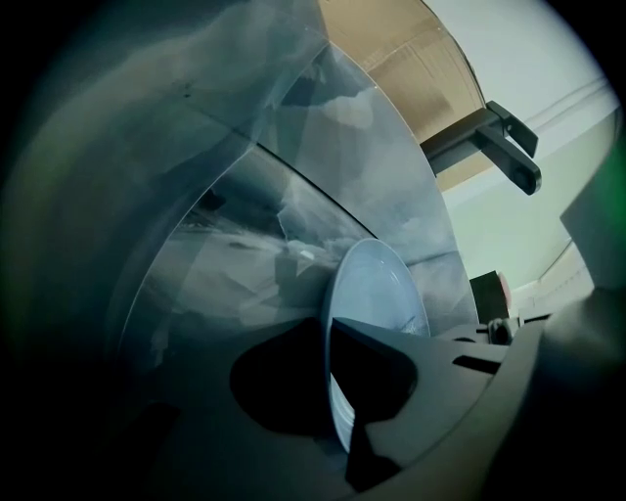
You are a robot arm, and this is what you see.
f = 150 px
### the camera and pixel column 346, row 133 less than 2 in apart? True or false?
False

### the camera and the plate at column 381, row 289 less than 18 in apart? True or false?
True

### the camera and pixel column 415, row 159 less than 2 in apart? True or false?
False

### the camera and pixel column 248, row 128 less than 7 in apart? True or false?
True

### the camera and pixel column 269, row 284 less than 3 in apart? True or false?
False

